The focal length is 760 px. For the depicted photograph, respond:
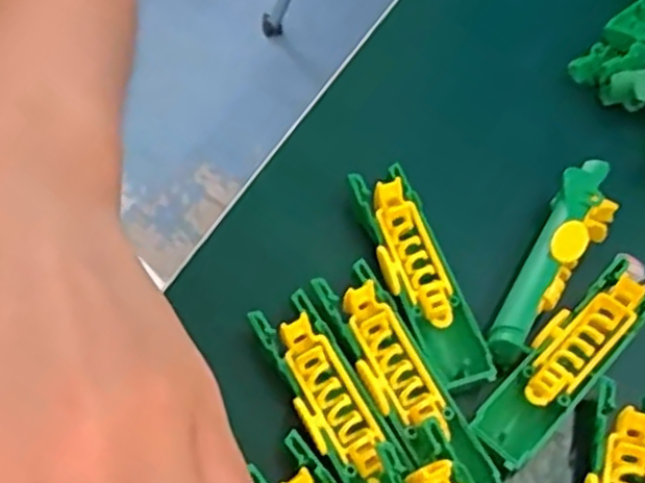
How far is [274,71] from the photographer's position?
1406 millimetres

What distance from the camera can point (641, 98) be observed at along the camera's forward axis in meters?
0.28

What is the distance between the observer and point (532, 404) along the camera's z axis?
213mm

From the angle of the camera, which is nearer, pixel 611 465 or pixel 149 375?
pixel 149 375

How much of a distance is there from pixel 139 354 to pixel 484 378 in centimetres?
10.6

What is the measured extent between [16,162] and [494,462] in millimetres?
142

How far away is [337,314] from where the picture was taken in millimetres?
222

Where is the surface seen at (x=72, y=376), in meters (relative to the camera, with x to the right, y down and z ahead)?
(-0.047, 0.025, 0.141)

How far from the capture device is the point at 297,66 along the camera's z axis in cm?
136.7

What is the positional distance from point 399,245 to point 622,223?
0.08m

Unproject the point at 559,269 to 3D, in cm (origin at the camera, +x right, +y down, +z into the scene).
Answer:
(7.1, 0.8, 23.0)

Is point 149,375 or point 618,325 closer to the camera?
point 149,375

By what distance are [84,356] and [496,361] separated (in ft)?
0.40

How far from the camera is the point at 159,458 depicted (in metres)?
0.14

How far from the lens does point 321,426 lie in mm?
204

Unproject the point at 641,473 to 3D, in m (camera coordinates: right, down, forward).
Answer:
(0.083, 0.060, 0.199)

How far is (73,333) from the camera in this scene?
148 millimetres

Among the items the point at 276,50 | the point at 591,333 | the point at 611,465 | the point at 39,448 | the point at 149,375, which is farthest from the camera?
the point at 276,50

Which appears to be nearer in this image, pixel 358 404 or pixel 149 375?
pixel 149 375

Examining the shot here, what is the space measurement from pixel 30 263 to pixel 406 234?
0.12m

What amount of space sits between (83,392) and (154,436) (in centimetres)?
1.6

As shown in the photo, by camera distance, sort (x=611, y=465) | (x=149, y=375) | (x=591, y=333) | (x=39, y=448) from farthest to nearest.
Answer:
(x=591, y=333), (x=611, y=465), (x=149, y=375), (x=39, y=448)

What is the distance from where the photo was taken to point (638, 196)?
26.7cm
